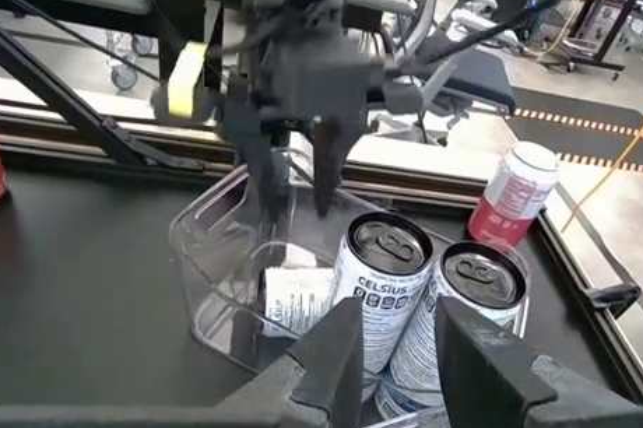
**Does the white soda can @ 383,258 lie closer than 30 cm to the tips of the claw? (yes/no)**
yes

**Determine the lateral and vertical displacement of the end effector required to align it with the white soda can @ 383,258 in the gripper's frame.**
0.4 cm right / 3.6 cm down

